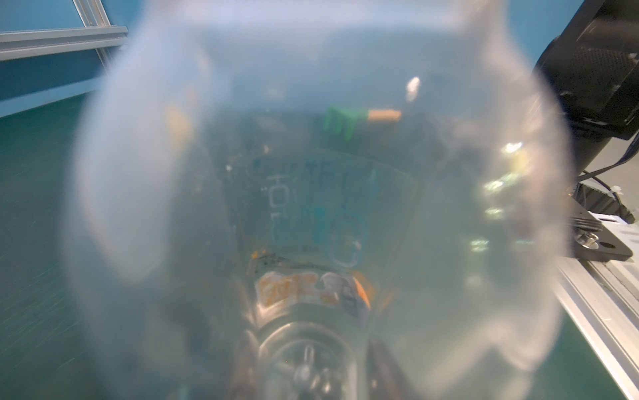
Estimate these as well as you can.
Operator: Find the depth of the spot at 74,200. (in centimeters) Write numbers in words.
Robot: nineteen centimetres
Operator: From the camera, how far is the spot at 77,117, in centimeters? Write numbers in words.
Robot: thirty centimetres
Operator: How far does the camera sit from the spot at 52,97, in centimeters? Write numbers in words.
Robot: forty centimetres
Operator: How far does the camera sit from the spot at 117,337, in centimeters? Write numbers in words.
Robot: twelve centimetres
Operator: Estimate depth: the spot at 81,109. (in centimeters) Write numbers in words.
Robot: thirty-two centimetres
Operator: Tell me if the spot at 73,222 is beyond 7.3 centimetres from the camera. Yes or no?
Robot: yes
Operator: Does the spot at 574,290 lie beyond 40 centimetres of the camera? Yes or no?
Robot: no
